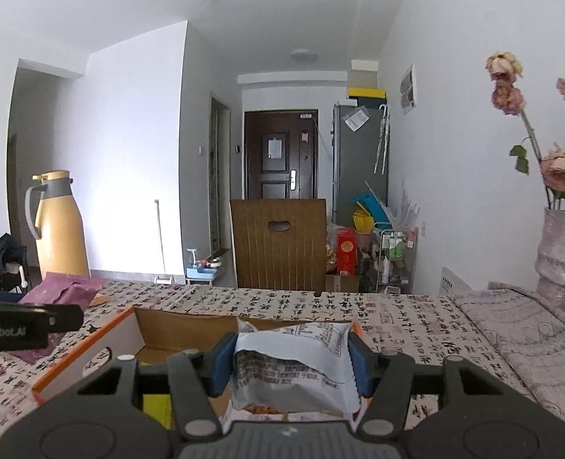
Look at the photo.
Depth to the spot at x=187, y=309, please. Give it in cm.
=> The depth is 56 centimetres.
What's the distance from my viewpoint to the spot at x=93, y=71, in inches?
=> It's roughly 104 inches from the lens.
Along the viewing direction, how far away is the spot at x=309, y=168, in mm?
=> Looks like 4728 millimetres.
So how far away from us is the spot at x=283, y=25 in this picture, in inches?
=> I'd estimate 107 inches.
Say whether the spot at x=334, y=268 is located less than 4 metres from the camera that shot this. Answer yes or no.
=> Yes.
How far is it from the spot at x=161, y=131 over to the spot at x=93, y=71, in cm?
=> About 136 centimetres apart.
